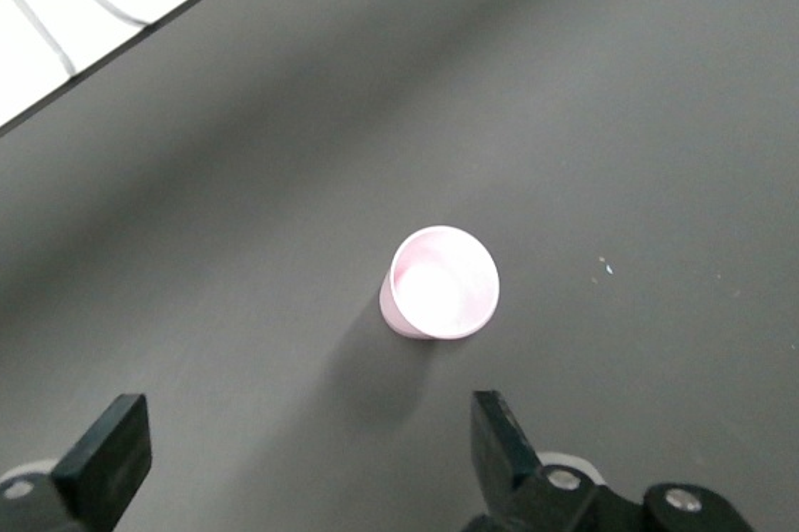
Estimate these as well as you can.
(1) How far forward must the end effector still travel before its fingertips come level with the cup located at [443, 285]?
Solution: 26.9 centimetres
(2) Does the end effector have to travel left to line up with the cup located at [443, 285]? Yes or no?
Solution: no
